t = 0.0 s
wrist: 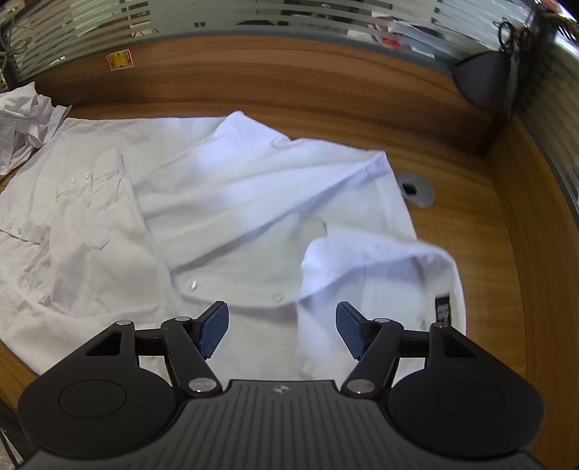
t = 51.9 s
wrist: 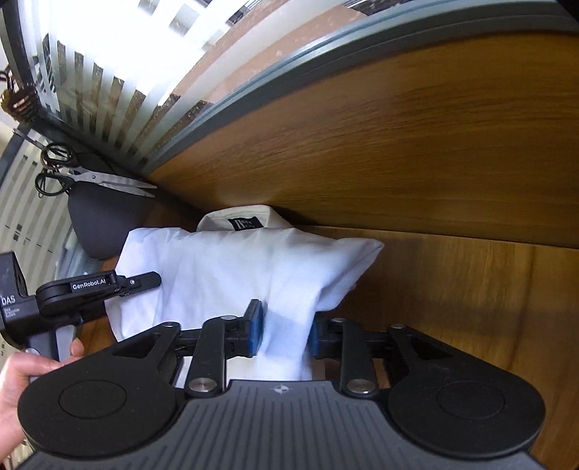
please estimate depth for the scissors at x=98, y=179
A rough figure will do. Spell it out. twenty-eight centimetres
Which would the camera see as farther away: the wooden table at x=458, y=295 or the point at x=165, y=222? the point at x=165, y=222
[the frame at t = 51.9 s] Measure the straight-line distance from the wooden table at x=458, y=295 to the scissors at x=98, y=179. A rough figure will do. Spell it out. thirty-eight centimetres
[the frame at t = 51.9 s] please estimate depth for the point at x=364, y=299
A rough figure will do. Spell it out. nineteen centimetres
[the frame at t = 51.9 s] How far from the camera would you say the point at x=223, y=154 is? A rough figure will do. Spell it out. nineteen centimetres
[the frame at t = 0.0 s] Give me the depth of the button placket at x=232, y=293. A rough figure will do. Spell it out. twenty-six centimetres
